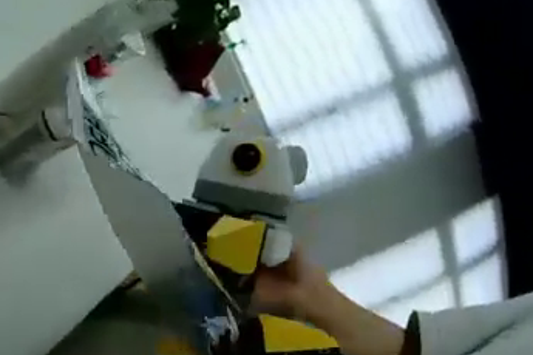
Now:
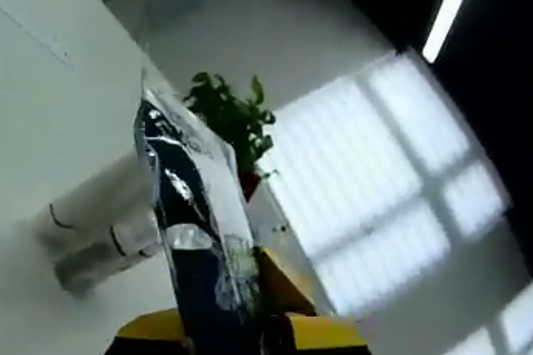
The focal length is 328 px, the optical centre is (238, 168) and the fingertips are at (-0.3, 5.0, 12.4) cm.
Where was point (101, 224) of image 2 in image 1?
[34, 108]
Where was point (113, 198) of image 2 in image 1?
[45, 81]
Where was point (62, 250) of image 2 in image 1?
[0, 138]
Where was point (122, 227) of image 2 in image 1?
[54, 111]
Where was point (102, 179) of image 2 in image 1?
[35, 64]
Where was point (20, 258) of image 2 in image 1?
out of view
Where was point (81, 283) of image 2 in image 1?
[21, 167]
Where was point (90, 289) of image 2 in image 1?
[31, 174]
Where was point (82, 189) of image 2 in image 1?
[16, 76]
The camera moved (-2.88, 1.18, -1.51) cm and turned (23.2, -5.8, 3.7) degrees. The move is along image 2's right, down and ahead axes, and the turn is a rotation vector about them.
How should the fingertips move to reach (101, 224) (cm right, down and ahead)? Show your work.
Same point in image 1: (34, 108)
Lens distortion: too large to triangulate
Depth by eye: about 28.9 cm
Right of the camera: about -13.1 cm
Down from the camera: about 5.4 cm
Offset = (right, down, depth) - fingertips = (-13.1, 5.4, 28.9) - (-0.3, 5.0, 12.4) = (-12.8, 0.4, 16.5) cm
Between the fingers? no
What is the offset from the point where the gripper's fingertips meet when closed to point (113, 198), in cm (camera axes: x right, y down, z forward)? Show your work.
Same point in image 1: (45, 81)
Lens distortion: too large to triangulate
Depth by eye: about 27.4 cm
Right of the camera: about -11.1 cm
Down from the camera: about 2.7 cm
Offset = (right, down, depth) - fingertips = (-11.1, 2.7, 27.4) - (-0.3, 5.0, 12.4) = (-10.8, -2.3, 15.0) cm
Between the fingers? no
